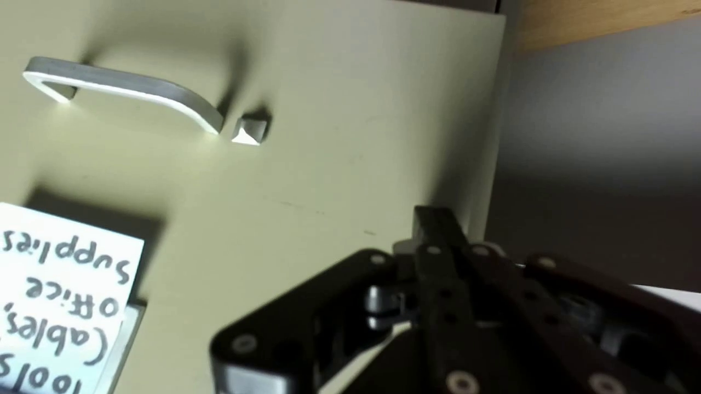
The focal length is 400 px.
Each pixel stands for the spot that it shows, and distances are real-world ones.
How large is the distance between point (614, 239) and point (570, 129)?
9.29 inches

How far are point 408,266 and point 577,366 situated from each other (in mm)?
59

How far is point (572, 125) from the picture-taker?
32.75 inches

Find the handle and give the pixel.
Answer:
(126, 85)

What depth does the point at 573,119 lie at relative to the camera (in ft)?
2.734

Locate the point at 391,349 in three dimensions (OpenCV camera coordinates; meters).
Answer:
(0.008, 0.033, 0.087)

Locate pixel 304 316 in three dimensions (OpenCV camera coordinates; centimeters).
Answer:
(-1.1, 2.7, 9.2)

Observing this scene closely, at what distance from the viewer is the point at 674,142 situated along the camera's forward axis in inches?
28.94

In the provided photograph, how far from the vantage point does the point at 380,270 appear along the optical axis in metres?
0.114

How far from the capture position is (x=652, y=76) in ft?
2.535

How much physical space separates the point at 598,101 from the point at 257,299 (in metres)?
0.856

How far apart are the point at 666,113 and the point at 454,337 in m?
0.898

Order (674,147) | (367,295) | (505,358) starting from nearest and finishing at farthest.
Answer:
(505,358)
(367,295)
(674,147)

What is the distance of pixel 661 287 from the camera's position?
27.57 inches

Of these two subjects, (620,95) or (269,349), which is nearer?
(269,349)

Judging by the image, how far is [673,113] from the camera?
745mm

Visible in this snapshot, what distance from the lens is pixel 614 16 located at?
0.763m
